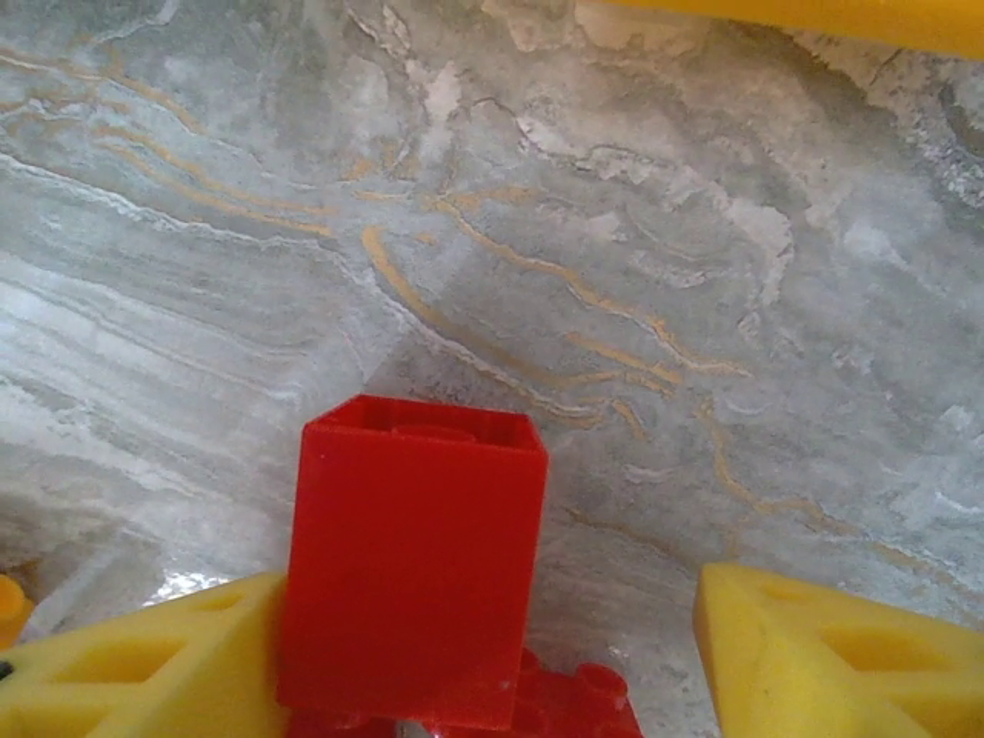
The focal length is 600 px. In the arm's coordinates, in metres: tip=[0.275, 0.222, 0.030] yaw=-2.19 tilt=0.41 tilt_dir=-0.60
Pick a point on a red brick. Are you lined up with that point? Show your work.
Red brick: at (412, 561)
Where the gripper would land: (500, 596)
Error right in the image: about -0.011 m
Error up in the image: about 0.012 m
Image right, in the arm's axes = (cos(yaw), sin(yaw)) = (cos(-2.19), sin(-2.19)) = (-0.580, -0.814)
Image up, in the arm's axes = (-sin(yaw), cos(yaw)) = (0.814, -0.580)
Move = error right * image right + error up * image up = -0.011 * (-0.580, -0.814) + 0.012 * (0.814, -0.580) = (0.016, 0.002) m
New position = tip + move = (0.275, 0.222) + (0.016, 0.002) = (0.291, 0.224) m
Distance to move = sqrt(0.016^2 + 0.002^2) = 0.016 m
Lined up (within 0.02 m)? 0.016 < 0.02, so yes
